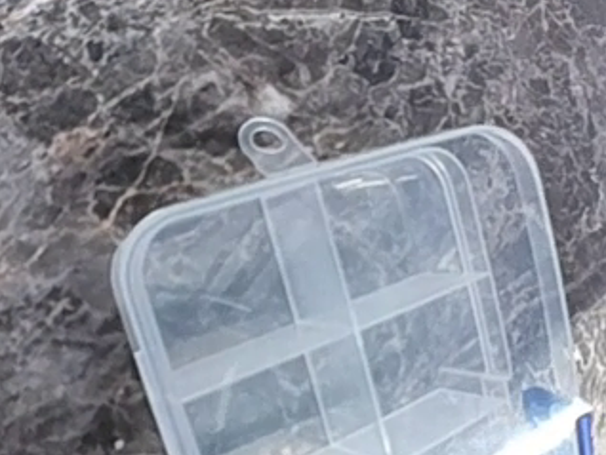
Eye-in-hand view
[INFO] pixel (164, 256) camera range: 10.9 cm
[INFO] pixel (511, 238) camera range: 14.9 cm
[INFO] pixel (603, 343) camera range: 16.5 cm
[INFO] pixel (500, 141) camera range: 15.0 cm
